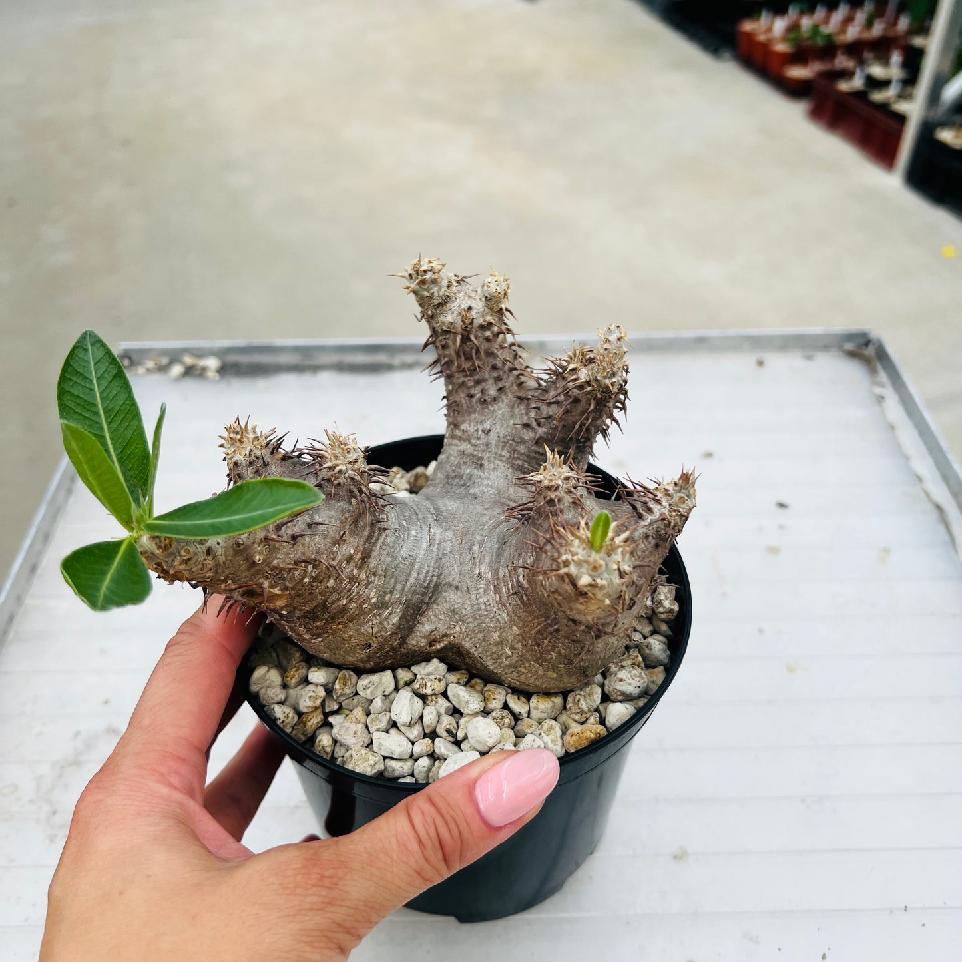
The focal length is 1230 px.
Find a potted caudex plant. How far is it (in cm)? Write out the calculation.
Pixel: (424, 580)
Edge pixels: (58, 388), (655, 700)
Size in the image = √((655 - 58)² + (700 - 388)²) = 674 px
True size ≈ 17.6 cm
Distance from the camera = focal length · true size / size in the image = 1230 · 17.6 / 674 = 32.1 cm
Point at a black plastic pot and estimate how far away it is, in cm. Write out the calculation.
Pixel: (559, 812)
Edge pixels: (455, 916), (594, 466)
Size in the image = √((594 - 455)² + (916 - 466)²) = 471 px
True size ≈ 13.4 cm
Distance from the camera = focal length · true size / size in the image = 1230 · 13.4 / 471 = 35.0 cm
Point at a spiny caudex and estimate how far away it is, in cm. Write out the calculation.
Pixel: (465, 523)
Edge pixels: (164, 577), (688, 473)
Size in the image = √((688 - 164)² + (577 - 473)²) = 534 px
True size ≈ 13.8 cm
Distance from the camera = focal length · true size / size in the image = 1230 · 13.8 / 534 = 31.8 cm
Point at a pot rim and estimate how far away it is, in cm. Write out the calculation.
Pixel: (568, 757)
Edge pixels: (280, 738), (688, 596)
Size in the image = √((688 - 280)² + (738 - 596)²) = 432 px
True size ≈ 11.1 cm
Distance from the camera = focal length · true size / size in the image = 1230 · 11.1 / 432 = 31.6 cm
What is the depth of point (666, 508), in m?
0.293
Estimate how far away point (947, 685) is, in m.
0.427
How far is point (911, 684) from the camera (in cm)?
42.8
